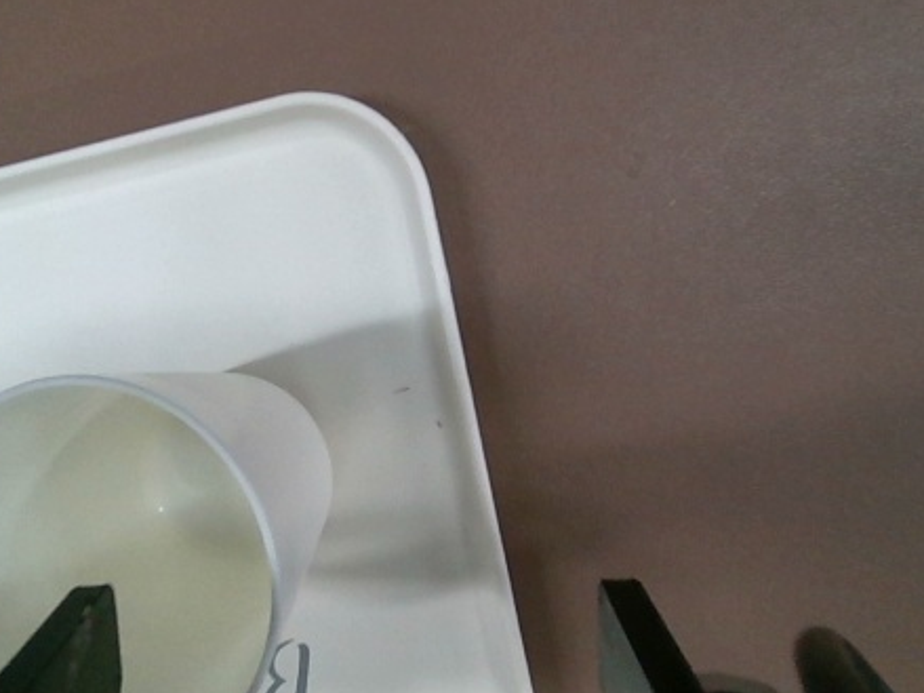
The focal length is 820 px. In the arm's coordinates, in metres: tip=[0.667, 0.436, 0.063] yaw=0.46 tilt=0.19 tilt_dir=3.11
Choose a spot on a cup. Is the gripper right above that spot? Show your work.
Cup: pixel (175, 489)
Going straight down, the gripper lands at: (408, 510)
Offset right in the image: about -0.066 m
Offset up in the image: about 0.005 m
Image right, in the arm's axes = (cos(yaw), sin(yaw)) = (cos(0.46), sin(0.46)) = (0.896, 0.444)
Image up, in the arm's axes = (-sin(yaw), cos(yaw)) = (-0.444, 0.896)
Move = offset right * image right + offset up * image up = -0.066 * (0.896, 0.444) + 0.005 * (-0.444, 0.896) = (-0.061, -0.025) m
Target = tip + move = (0.667, 0.436) + (-0.061, -0.025) = (0.606, 0.411) m
Length of the move = sqrt((-0.061)^2 + (-0.025)^2) = 0.066 m
Lined up (within 0.02 m)? 0.066 >= 0.02, so no
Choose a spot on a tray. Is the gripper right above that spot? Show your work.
Tray: pixel (259, 241)
Going straight down, the gripper lands at: (408, 510)
Offset right in the image: about -0.040 m
Offset up in the image: about 0.075 m
Image right, in the arm's axes = (cos(yaw), sin(yaw)) = (cos(0.46), sin(0.46)) = (0.896, 0.444)
Image up, in the arm's axes = (-sin(yaw), cos(yaw)) = (-0.444, 0.896)
Move = offset right * image right + offset up * image up = -0.040 * (0.896, 0.444) + 0.075 * (-0.444, 0.896) = (-0.069, 0.049) m
Target = tip + move = (0.667, 0.436) + (-0.069, 0.049) = (0.598, 0.485) m
Length of the move = sqrt((-0.069)^2 + 0.049^2) = 0.085 m
Lined up (within 0.02 m)? 0.085 >= 0.02, so no
